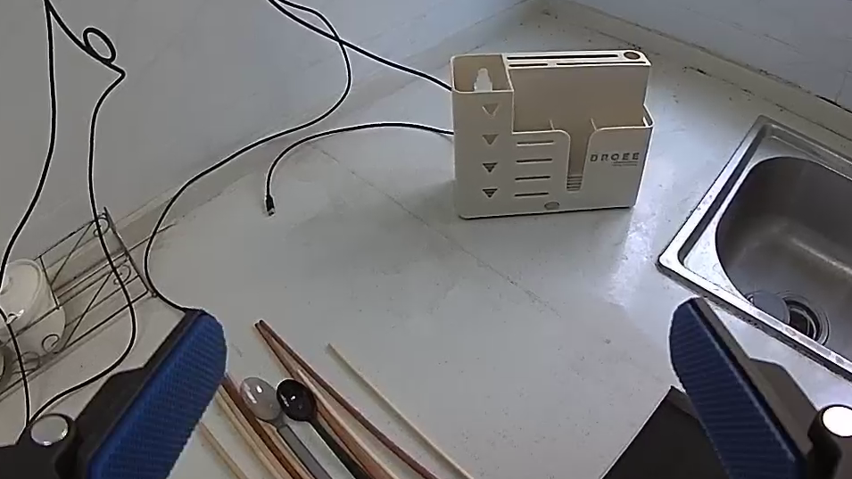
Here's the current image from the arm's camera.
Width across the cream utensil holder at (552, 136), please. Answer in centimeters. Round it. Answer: approximately 21 cm
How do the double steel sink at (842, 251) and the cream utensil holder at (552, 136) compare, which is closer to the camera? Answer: the cream utensil holder
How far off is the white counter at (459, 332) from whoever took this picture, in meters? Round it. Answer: approximately 0.51 m
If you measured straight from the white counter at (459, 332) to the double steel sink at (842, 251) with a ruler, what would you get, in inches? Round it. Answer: approximately 24 in
